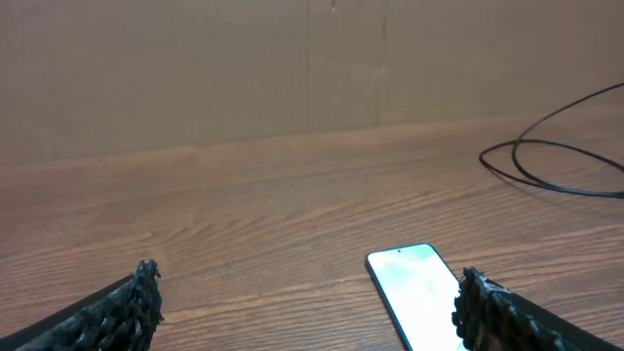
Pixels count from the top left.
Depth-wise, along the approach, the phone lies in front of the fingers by 15 centimeters.
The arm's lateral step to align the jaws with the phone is 10 centimeters to the right.
